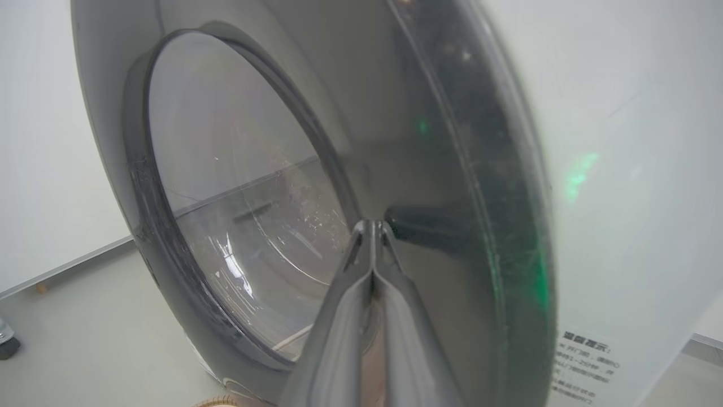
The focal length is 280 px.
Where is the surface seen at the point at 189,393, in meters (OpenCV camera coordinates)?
(-0.333, 0.333, 0.526)

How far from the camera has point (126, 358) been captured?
0.596m

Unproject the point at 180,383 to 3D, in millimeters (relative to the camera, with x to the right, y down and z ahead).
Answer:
(-363, 324, 545)

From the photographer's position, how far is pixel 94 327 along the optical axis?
0.671 m

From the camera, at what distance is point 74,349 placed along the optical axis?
61.1 cm

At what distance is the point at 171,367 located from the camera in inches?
22.67

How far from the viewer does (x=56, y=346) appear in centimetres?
61.8

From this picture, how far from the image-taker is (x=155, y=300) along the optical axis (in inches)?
29.72

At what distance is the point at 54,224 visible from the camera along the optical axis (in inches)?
27.55

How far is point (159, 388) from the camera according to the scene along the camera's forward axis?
0.534 metres

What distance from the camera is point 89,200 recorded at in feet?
2.428
